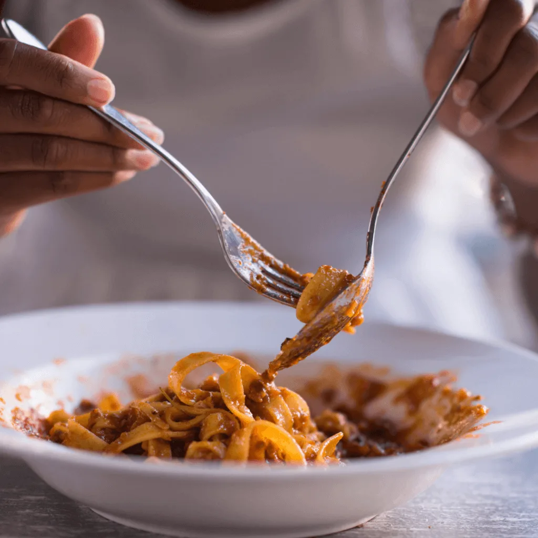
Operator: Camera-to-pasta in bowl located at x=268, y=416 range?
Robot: 40.7 cm
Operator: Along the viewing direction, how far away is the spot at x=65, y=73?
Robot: 42.0 cm
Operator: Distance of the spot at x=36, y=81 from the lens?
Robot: 42.6 cm
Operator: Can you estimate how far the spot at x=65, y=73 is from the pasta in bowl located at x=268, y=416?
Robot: 17.1 cm
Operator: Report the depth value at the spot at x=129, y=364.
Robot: 48.2 cm
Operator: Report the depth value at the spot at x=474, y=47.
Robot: 47.8 cm
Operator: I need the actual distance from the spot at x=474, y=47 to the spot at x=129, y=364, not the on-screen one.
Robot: 23.1 cm
